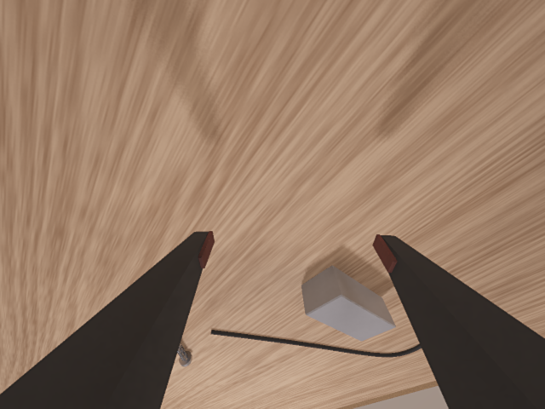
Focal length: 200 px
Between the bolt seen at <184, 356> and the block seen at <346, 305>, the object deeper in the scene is the bolt.
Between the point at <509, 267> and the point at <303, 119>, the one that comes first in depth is the point at <303, 119>.
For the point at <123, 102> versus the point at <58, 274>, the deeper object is the point at <58, 274>.
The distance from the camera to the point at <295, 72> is 93 millimeters.
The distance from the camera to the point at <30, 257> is 162 millimeters.
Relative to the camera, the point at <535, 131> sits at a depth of 109 millimeters.
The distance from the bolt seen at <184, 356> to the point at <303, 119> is 301 millimeters.
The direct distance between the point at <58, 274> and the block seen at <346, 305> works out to 243 millimeters.
